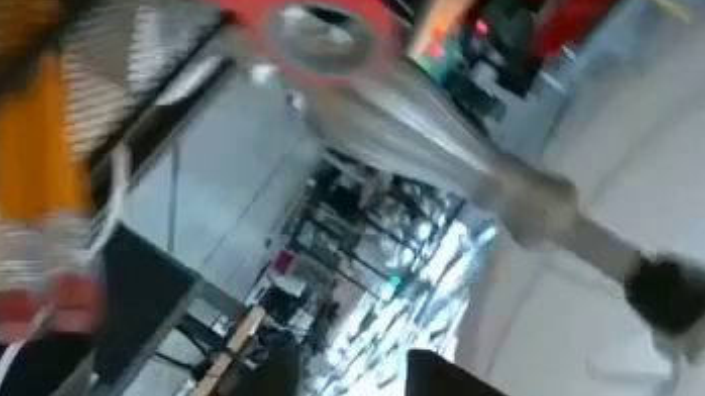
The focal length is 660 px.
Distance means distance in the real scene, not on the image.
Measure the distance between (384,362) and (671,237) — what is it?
2.817 meters

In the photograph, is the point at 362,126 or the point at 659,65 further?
the point at 659,65

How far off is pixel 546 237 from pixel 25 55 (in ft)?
0.870

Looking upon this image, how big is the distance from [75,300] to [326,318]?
10.472 feet

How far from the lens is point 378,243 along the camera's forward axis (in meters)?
3.365

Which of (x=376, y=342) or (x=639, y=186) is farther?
(x=376, y=342)

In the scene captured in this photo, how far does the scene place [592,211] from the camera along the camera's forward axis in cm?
39.0

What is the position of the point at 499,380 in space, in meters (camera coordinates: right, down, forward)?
(0.090, 0.113, 0.406)

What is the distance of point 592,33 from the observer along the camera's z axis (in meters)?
3.766

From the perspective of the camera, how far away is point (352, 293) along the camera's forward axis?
10.664 feet

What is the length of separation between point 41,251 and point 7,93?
36 mm

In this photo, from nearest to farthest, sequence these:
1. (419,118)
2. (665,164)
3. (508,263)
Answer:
1. (419,118)
2. (665,164)
3. (508,263)

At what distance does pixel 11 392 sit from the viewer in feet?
5.017

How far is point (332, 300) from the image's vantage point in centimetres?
328.6

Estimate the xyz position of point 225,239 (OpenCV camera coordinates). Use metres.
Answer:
(-0.910, 0.296, 4.570)

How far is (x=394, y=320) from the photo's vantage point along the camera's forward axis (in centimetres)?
316.1

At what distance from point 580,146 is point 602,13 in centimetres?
371.1

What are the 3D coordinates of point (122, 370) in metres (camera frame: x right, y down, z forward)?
(-0.711, 0.531, 1.916)

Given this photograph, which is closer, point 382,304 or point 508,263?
point 508,263

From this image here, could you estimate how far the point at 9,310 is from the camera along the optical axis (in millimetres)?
95

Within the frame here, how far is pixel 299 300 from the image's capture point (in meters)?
3.372

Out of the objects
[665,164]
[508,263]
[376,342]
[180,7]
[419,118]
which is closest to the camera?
[180,7]

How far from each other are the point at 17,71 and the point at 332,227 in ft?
10.983
